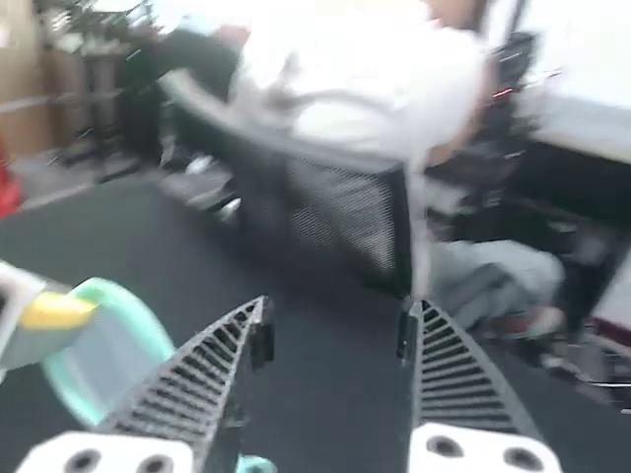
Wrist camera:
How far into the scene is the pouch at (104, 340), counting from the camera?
24.0 centimeters

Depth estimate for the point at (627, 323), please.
138.1 centimeters

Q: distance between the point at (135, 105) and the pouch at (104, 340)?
218.0 centimeters

